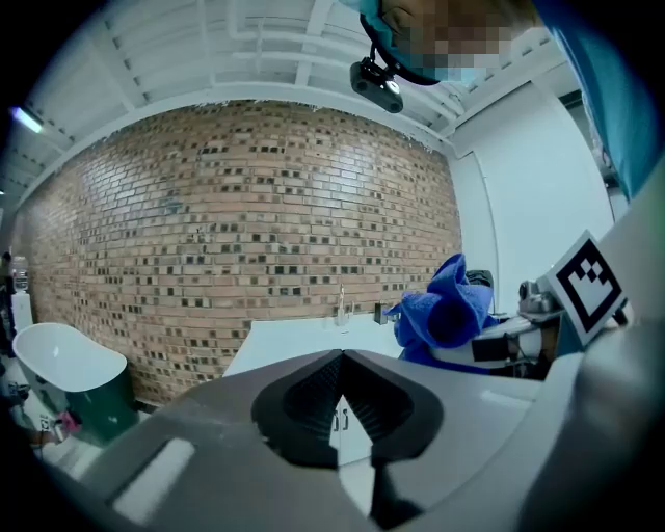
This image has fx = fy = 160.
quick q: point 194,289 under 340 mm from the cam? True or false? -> False
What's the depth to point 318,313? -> 90.8 cm
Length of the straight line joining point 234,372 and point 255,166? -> 106.6 cm
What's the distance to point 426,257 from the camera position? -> 117.1 cm
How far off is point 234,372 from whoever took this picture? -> 37.2 cm
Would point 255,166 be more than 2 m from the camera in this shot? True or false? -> False
